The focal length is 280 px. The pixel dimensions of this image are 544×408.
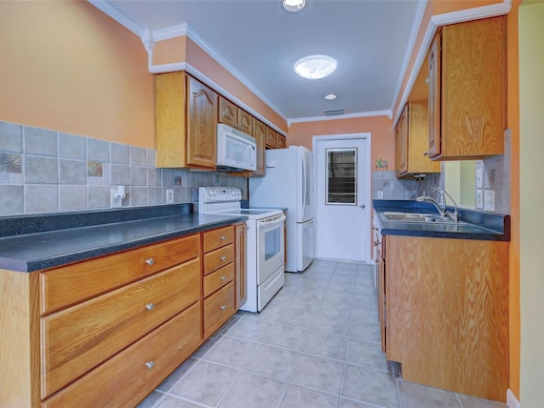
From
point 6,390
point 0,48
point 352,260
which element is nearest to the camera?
point 6,390

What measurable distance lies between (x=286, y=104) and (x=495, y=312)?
122 inches

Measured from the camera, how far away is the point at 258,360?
175 cm

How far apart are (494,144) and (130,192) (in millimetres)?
2187

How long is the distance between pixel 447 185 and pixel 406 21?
1.41m

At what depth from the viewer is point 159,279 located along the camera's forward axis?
1375 millimetres

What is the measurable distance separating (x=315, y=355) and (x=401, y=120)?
2.68 meters

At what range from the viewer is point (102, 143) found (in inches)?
66.9

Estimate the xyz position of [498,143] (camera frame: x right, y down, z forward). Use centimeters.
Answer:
(116, -31, 147)

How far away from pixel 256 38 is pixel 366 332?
7.89 feet

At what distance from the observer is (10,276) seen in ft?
2.81

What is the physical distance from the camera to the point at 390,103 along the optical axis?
12.2ft

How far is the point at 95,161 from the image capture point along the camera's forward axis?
1.66 m

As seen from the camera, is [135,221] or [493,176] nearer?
[493,176]

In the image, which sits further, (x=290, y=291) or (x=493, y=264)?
(x=290, y=291)

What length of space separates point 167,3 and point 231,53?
2.35 ft

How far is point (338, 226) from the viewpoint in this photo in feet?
14.2

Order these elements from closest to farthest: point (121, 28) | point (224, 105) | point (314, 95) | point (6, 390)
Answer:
point (6, 390) → point (121, 28) → point (224, 105) → point (314, 95)

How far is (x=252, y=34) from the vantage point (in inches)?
82.6

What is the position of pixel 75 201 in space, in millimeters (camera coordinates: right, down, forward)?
(-1126, -13, 1544)

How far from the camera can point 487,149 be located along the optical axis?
149cm

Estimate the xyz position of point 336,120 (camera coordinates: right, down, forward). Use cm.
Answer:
(98, -127, 428)

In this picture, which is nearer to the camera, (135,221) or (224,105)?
(135,221)
